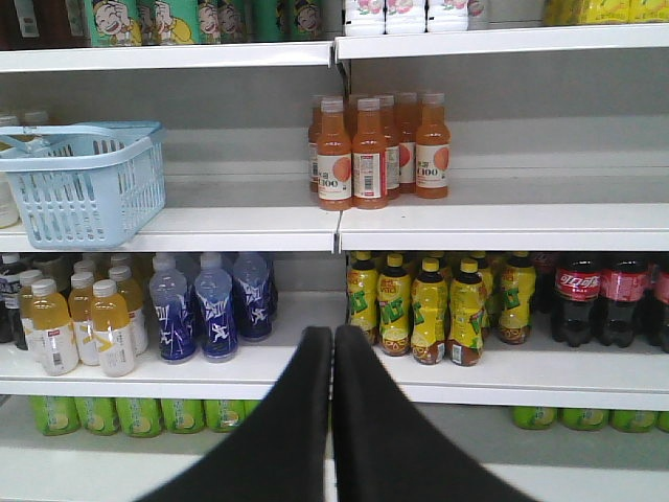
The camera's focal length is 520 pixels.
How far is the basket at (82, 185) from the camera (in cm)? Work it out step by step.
True size ≈ 19.0 cm
Opposite edges: (81, 124), (85, 248)
Size in the image = √((85 − 81)² + (248 − 124)²) = 124 px
Depth = focal length × true size ÷ size in the image = 520 × 19.0 ÷ 124 = 79.7 cm
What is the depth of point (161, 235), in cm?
87.8
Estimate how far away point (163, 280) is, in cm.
99.2
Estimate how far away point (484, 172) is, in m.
1.141
